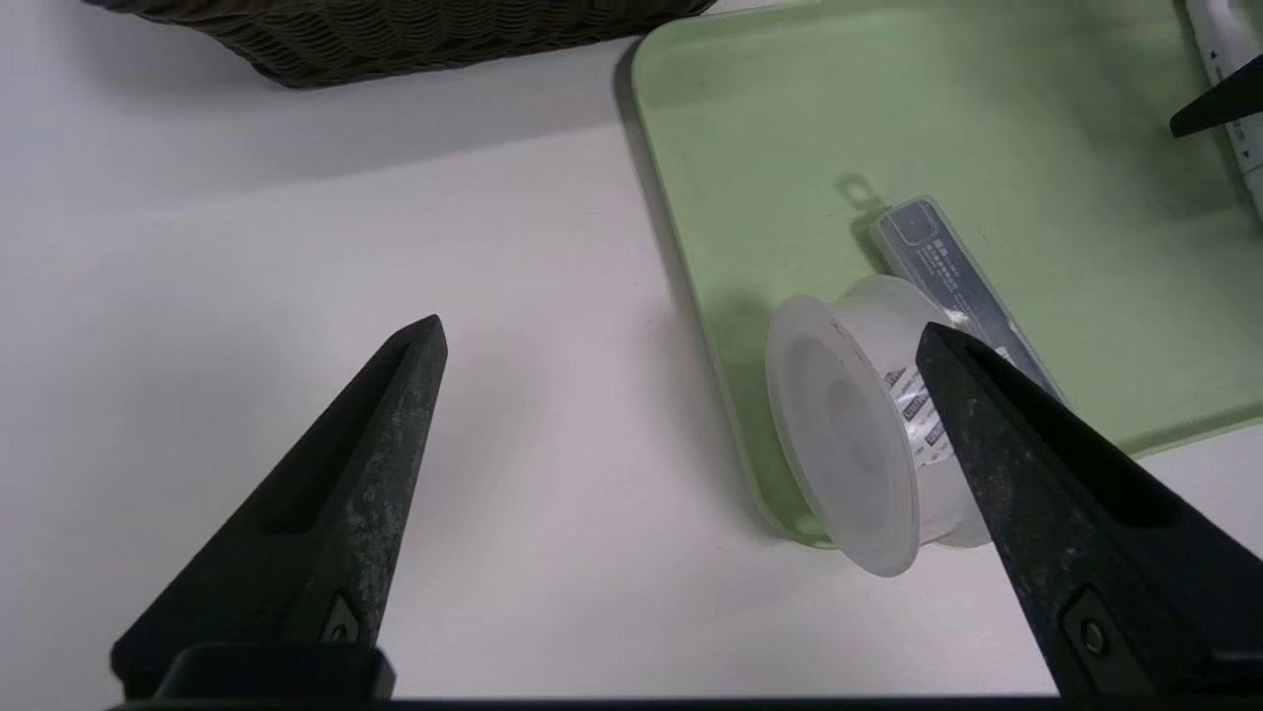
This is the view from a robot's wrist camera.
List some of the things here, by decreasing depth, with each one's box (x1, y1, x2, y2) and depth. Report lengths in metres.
- green tray: [632, 0, 1263, 547]; 0.328 m
- white plastic spool: [766, 276, 990, 577]; 0.245 m

